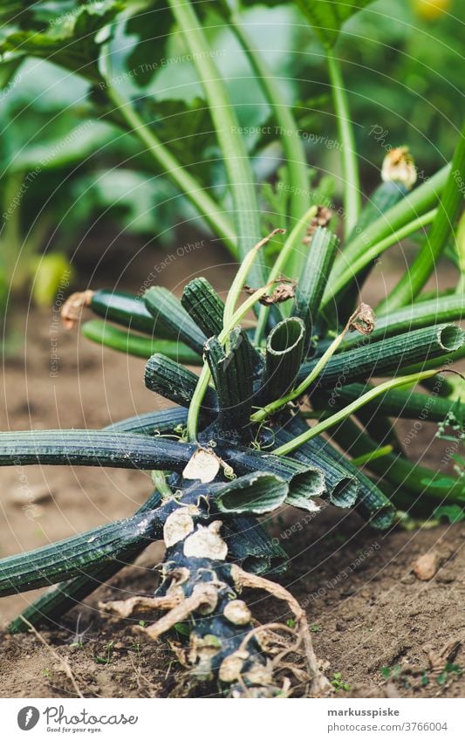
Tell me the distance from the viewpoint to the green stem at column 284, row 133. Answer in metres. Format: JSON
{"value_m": 1.177}

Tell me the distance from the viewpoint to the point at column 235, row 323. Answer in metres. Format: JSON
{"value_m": 0.874}

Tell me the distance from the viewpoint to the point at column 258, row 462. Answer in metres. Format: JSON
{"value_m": 0.866}

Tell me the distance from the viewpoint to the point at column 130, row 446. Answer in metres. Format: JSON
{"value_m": 0.863}

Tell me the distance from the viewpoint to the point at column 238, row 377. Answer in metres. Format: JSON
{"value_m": 0.860}

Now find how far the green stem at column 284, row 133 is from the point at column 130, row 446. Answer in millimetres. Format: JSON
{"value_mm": 456}

